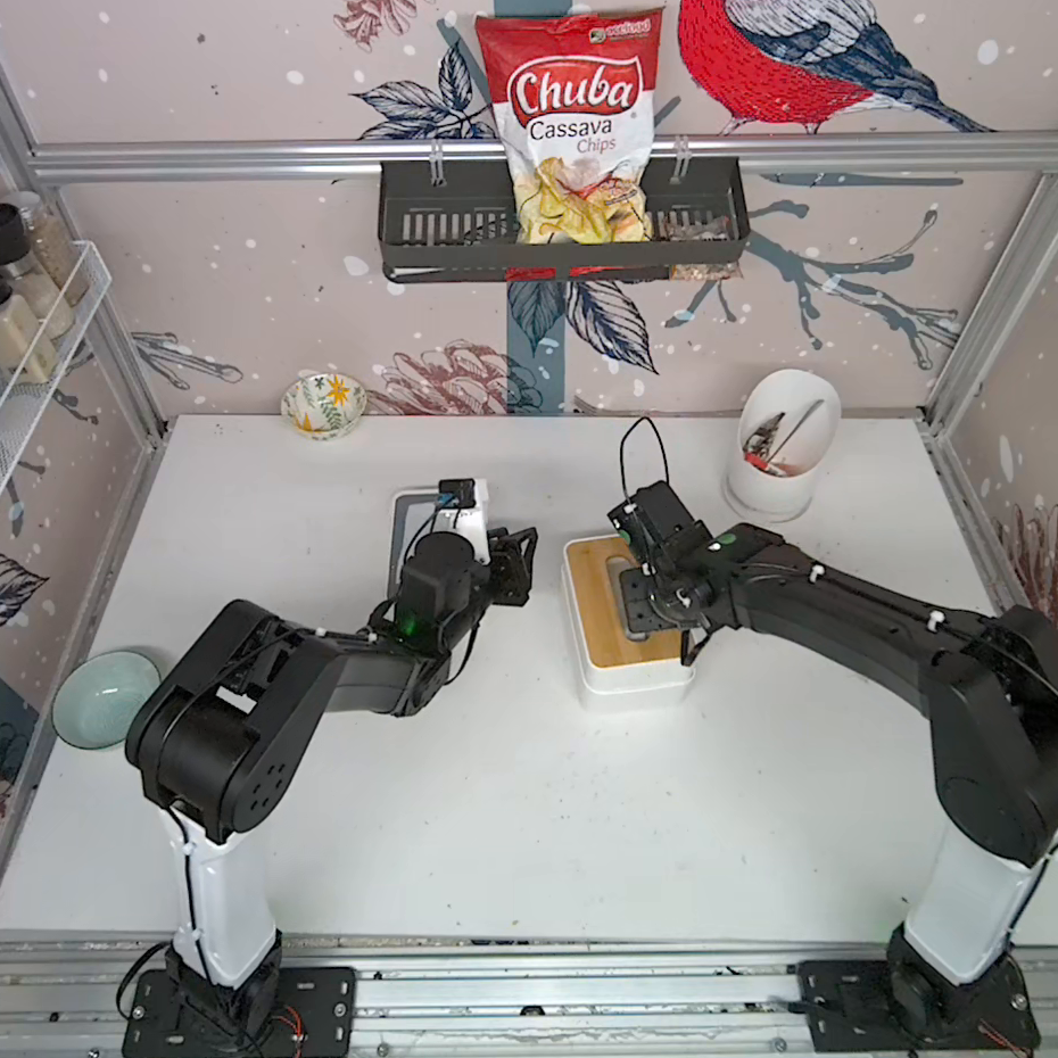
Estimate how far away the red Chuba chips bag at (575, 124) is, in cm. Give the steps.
Opposite edges: (496, 124), (654, 124)
True span ≈ 16.1 cm
Span in pixels = 654 − 496 = 158 px
Focal length ≈ 830 px
Distance = focal length × true span / span in pixels = 830 × 16.1 / 158 = 84.6 cm
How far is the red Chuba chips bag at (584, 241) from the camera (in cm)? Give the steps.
Opposite edges: (515, 242), (654, 240)
True span ≈ 15.0 cm
Span in pixels = √((654 − 515)² + (242 − 240)²) = 139 px
Distance = focal length × true span / span in pixels = 830 × 15.0 / 139 = 89.6 cm
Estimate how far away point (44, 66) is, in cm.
89.1
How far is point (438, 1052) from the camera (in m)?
0.732
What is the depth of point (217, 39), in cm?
87.1
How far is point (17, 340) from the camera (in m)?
0.783
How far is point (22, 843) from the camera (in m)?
0.859
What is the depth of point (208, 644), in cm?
54.7
